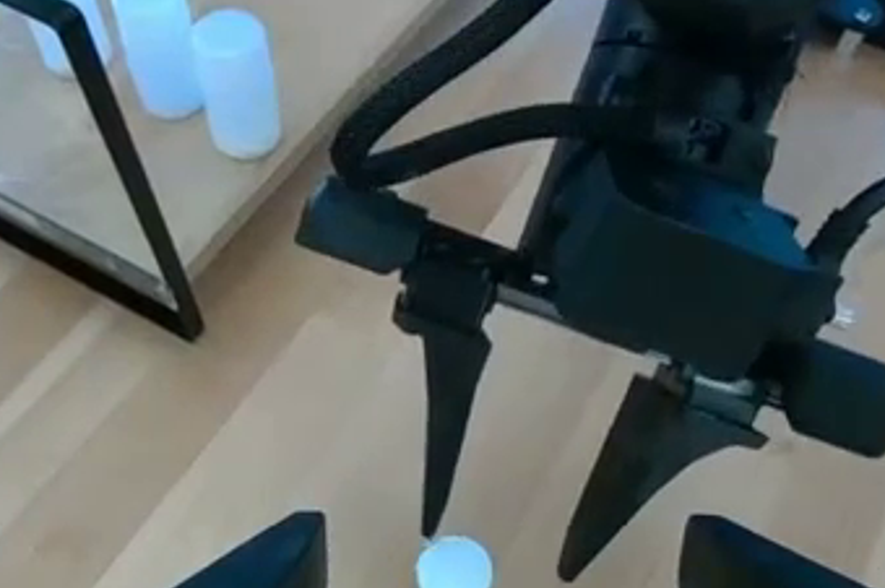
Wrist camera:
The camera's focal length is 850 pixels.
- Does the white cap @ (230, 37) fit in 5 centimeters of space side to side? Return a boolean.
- True
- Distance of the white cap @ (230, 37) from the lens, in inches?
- 14.2 inches
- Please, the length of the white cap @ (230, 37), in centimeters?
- 6.5 centimeters
